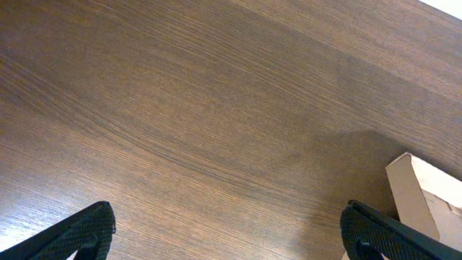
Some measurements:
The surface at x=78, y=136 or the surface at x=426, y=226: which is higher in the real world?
the surface at x=426, y=226
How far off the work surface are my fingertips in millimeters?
~253 mm
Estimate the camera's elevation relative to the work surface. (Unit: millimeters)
~351 mm
